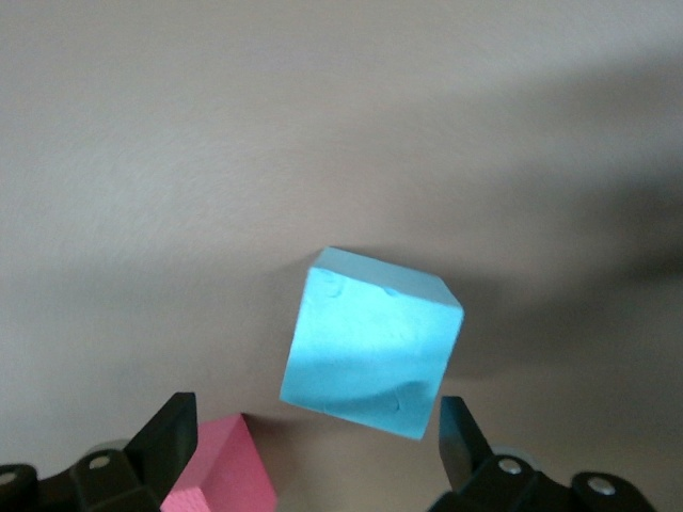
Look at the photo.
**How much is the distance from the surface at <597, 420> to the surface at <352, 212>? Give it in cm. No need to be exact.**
~17cm

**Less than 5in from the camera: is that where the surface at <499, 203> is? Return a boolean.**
False

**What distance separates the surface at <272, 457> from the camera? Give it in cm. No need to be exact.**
~24cm

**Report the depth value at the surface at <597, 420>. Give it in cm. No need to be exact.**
~22cm

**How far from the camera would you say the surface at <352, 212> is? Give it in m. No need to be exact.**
~0.21m

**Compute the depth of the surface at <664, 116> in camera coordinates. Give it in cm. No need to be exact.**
~19cm

